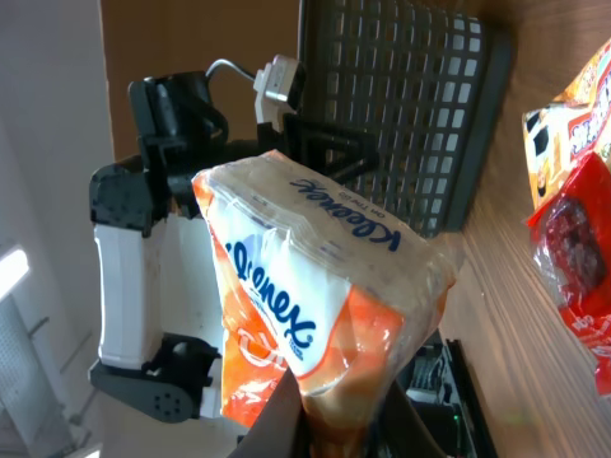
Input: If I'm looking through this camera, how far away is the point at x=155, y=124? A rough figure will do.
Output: Approximately 39cm.
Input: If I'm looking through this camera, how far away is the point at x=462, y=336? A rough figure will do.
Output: Approximately 62cm.
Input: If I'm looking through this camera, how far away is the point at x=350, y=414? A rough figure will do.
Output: Approximately 7cm.
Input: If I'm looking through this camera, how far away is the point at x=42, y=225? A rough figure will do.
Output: Approximately 245cm.
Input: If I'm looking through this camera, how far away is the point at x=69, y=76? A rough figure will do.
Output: Approximately 215cm.
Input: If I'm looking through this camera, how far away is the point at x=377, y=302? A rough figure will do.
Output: Approximately 7cm.
